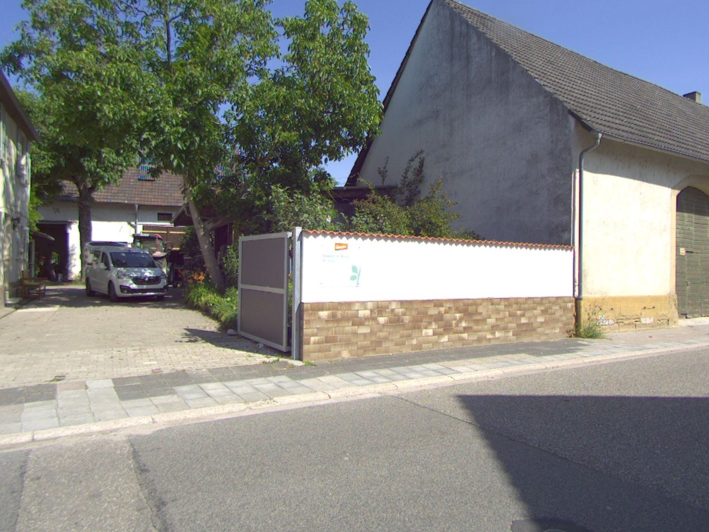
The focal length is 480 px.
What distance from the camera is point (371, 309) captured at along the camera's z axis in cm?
793

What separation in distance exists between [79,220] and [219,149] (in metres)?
15.7

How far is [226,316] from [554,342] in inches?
252

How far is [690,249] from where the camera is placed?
1521 centimetres

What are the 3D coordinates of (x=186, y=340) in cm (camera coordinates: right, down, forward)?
(-290, 123, 809)

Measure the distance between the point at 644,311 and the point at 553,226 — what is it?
3847 mm

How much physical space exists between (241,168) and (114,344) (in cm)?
985

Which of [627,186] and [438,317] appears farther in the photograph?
[627,186]

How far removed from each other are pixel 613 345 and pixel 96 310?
11892 millimetres

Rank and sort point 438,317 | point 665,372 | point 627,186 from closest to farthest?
point 665,372
point 438,317
point 627,186

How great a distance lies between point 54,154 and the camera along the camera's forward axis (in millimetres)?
20221

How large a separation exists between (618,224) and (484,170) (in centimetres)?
346

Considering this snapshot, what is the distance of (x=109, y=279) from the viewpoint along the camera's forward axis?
48.8ft

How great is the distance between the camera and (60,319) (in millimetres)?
10129

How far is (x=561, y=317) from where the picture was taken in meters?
10.8

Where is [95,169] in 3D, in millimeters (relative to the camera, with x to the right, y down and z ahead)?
(-11917, -4260, 21305)

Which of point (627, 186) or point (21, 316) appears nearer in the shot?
point (21, 316)

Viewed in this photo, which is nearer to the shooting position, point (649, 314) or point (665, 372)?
point (665, 372)

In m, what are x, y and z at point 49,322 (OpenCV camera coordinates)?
(-6.35, 1.14, 9.59)

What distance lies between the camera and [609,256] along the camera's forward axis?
12.0 meters

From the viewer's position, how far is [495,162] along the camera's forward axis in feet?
42.3

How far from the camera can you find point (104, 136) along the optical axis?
12.2 meters

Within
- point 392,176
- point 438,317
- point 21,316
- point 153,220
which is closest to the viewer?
point 438,317
